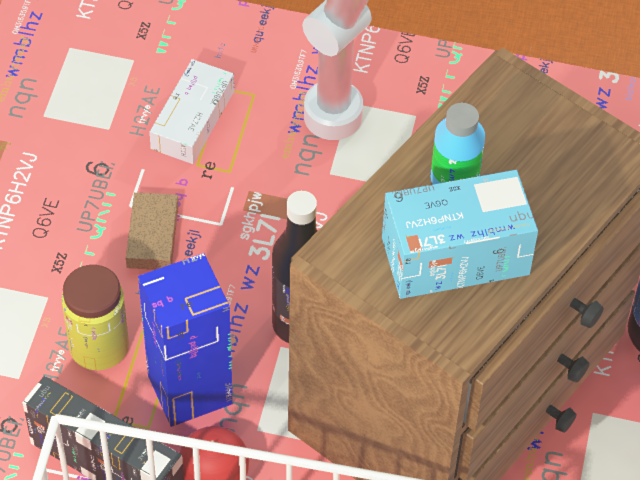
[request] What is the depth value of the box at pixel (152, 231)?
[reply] Approx. 2.32 m.
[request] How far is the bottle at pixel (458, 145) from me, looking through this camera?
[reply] Approx. 1.92 m.
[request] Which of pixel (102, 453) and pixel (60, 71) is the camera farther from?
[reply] Pixel (60, 71).
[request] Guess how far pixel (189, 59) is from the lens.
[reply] Approx. 2.48 m.
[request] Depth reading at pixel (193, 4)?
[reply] Approx. 2.53 m.
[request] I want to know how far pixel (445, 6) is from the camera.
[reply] Approx. 3.60 m.
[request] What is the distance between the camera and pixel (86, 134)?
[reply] Approx. 2.42 m.
